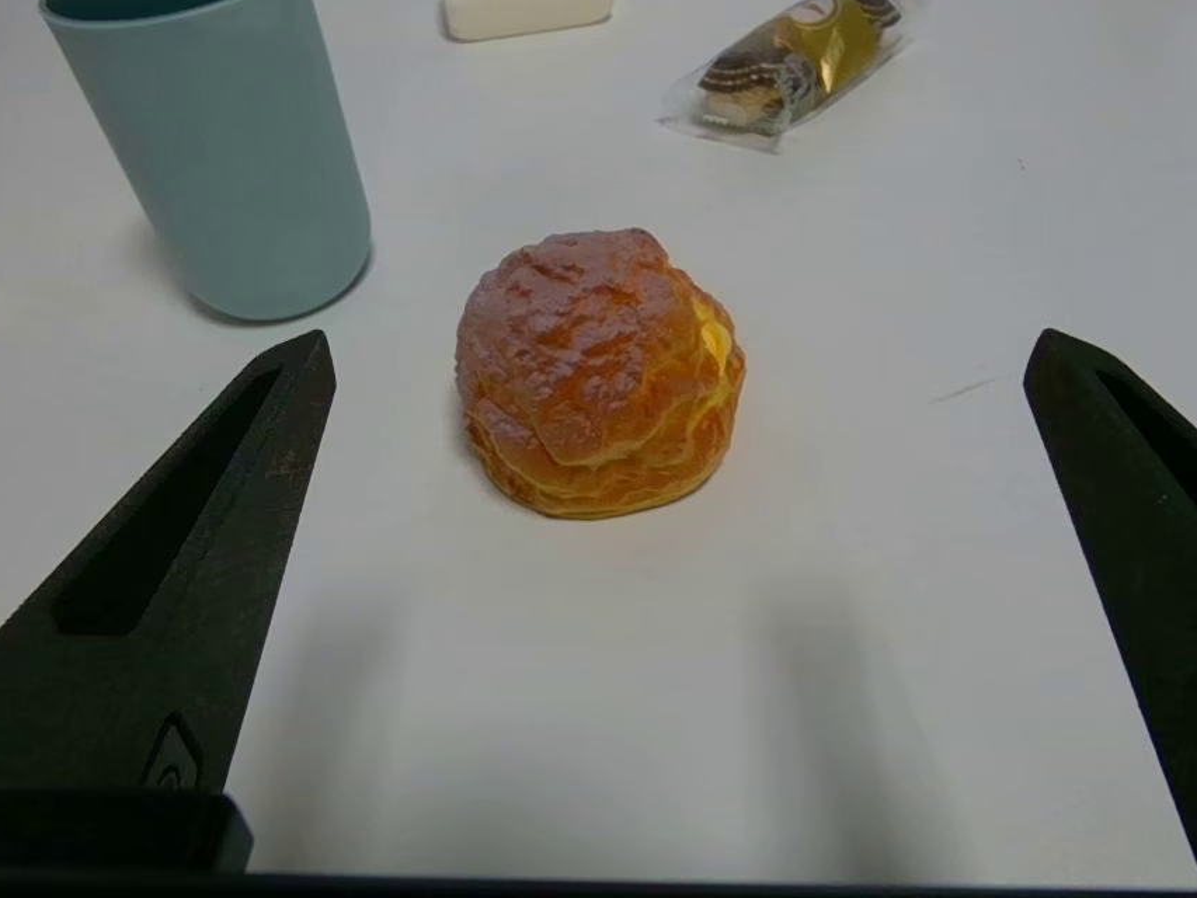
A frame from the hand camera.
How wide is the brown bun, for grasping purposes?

72 mm

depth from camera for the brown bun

206 mm

